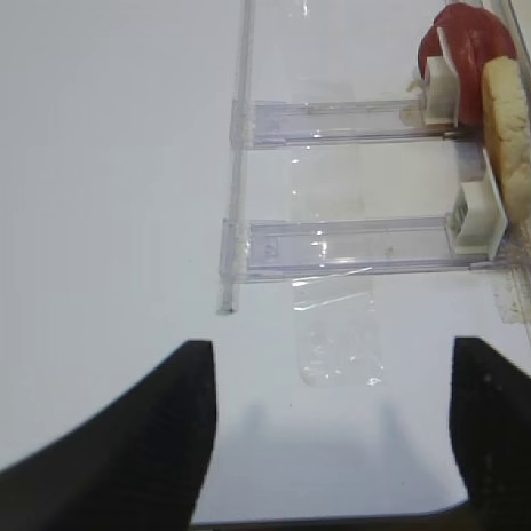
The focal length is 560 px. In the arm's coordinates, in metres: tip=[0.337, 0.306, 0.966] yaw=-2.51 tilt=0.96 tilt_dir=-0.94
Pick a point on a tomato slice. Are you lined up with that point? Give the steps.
Tomato slice: pixel (480, 39)
Where the gripper would land if it went straight down: (327, 506)
Offset right in the picture ≈ 0.089 m
Offset up in the picture ≈ 0.241 m
Picture right, in the arm's axes = (cos(yaw), sin(yaw)) = (cos(-2.51), sin(-2.51)) = (-0.807, -0.590)
Picture up, in the arm's axes = (-sin(yaw), cos(yaw)) = (0.590, -0.807)
Move = offset right × picture right + offset up × picture up = 0.089 × (-0.807, -0.590) + 0.241 × (0.590, -0.807) = (0.070, -0.247) m
New position = tip + move = (0.337, 0.306) + (0.070, -0.247) = (0.407, 0.059) m
Length of the move = √(0.070² + (-0.247)²) = 0.257 m
Lined up (within 0.02 m)? 0.257 ≥ 0.02, so no
